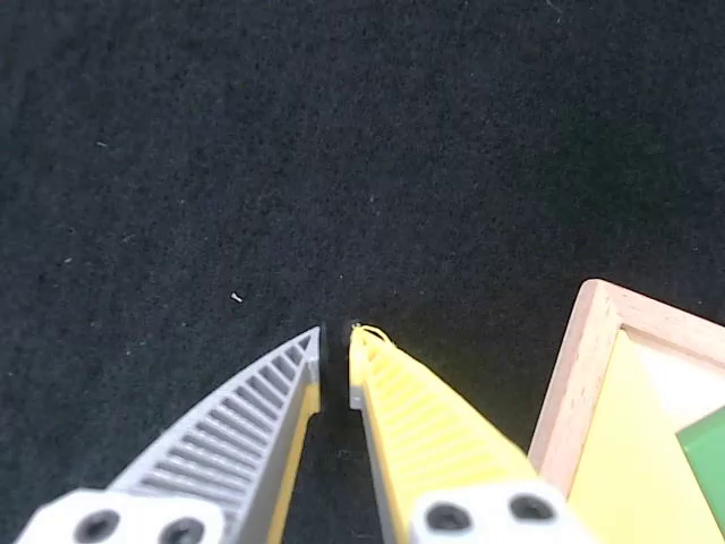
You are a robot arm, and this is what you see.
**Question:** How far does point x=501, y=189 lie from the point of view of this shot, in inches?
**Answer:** around 5.9 inches

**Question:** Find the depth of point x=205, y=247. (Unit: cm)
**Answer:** around 14.0 centimetres

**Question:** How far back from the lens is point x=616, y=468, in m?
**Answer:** around 0.137 metres

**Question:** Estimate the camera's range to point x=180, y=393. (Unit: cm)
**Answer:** around 13.6 centimetres

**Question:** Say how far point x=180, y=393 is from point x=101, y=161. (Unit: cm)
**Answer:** around 6.6 centimetres

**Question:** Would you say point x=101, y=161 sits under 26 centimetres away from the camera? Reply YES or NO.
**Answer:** YES

